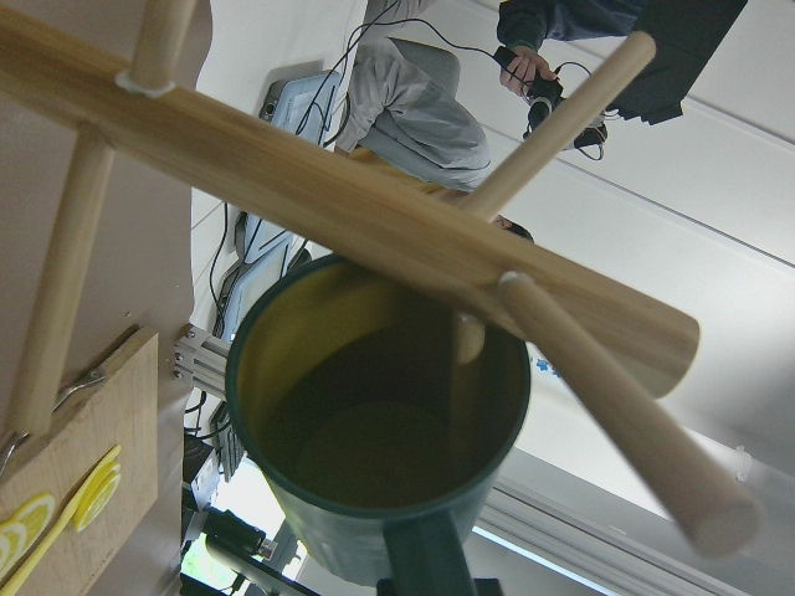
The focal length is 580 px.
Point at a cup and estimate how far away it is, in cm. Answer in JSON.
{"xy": [379, 456], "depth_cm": 21.2}
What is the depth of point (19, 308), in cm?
35.1
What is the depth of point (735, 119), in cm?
208.9
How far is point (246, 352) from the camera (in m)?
0.170
